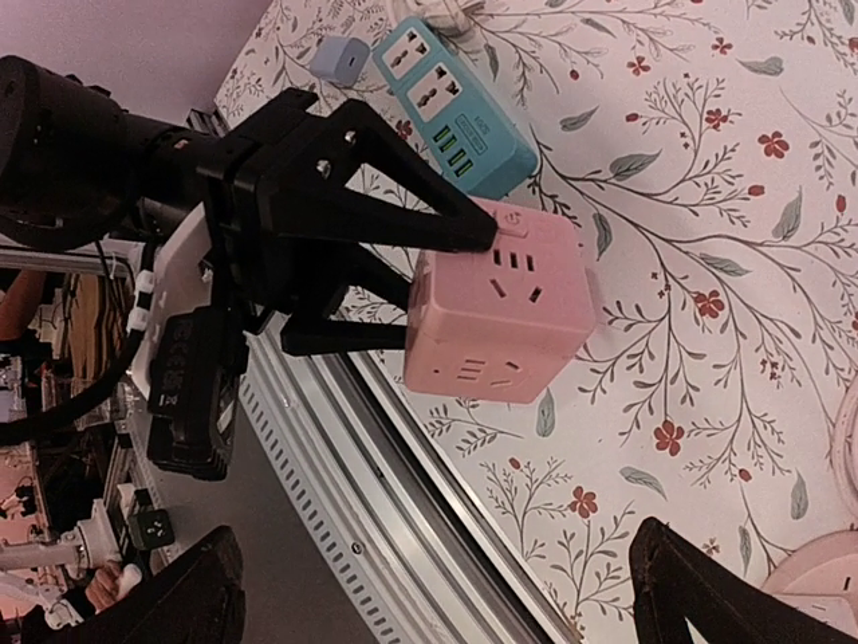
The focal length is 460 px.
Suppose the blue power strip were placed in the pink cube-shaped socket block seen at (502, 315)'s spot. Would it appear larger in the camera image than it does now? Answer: yes
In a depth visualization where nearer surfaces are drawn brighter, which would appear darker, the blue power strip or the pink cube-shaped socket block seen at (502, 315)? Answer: the blue power strip
